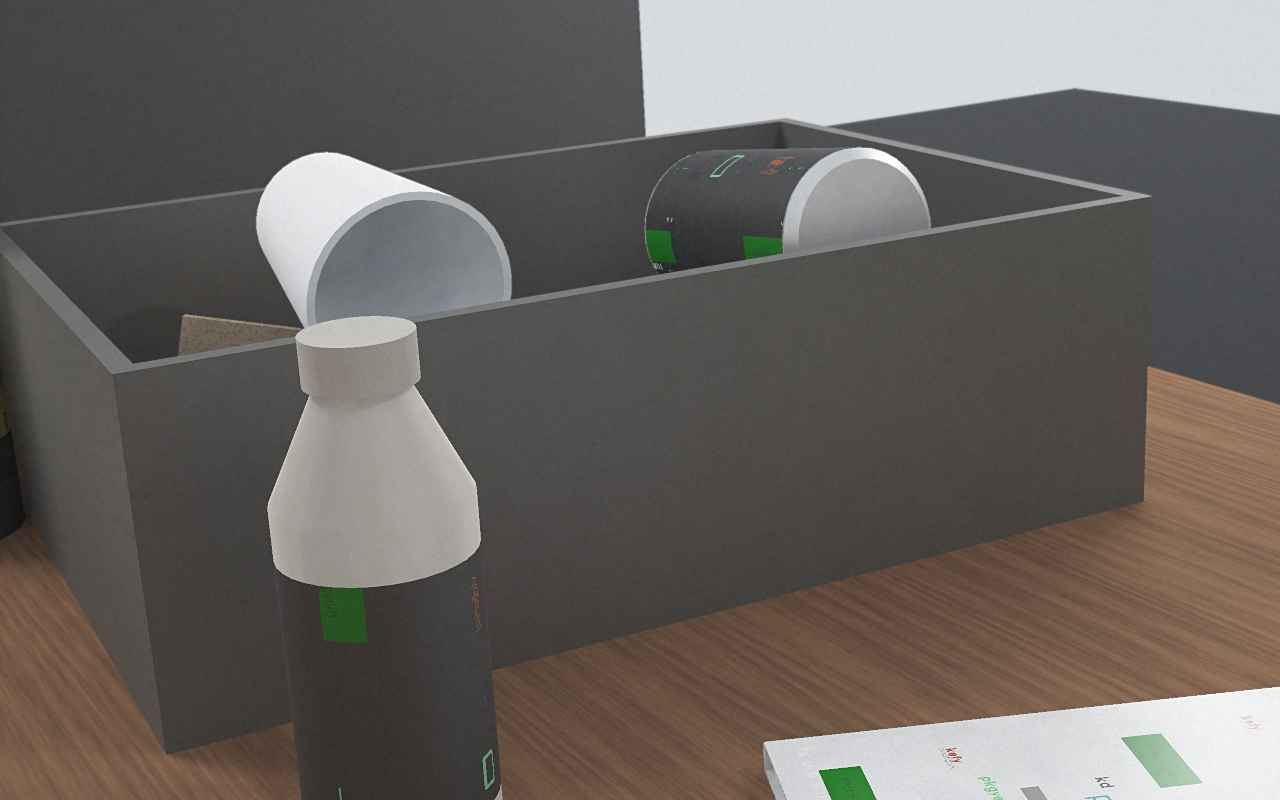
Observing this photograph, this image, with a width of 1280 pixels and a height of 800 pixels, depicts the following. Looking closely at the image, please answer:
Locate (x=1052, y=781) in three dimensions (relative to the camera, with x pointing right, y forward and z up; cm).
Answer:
(11.1, 50.0, -10.2)

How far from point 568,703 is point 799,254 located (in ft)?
0.55

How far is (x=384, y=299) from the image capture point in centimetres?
71.9

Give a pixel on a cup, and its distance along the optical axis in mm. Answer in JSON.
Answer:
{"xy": [380, 248], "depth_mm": 739}

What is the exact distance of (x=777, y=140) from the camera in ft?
2.96

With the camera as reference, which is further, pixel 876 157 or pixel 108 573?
pixel 876 157

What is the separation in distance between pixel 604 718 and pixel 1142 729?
15.9 centimetres

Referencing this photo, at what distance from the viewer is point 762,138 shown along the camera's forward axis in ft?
2.94

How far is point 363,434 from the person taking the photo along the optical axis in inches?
17.97

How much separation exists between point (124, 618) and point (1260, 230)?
4219 millimetres

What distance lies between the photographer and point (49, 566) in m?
0.72

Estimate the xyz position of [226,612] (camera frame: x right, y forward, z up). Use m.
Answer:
(-0.124, 0.560, -0.064)

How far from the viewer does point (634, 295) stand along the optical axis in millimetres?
597

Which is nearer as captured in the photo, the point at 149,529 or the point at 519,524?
the point at 149,529

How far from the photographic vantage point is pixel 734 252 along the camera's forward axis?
2.362 feet

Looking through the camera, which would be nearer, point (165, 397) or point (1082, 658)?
point (165, 397)

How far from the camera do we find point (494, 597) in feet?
1.97

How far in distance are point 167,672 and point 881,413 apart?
0.845 ft
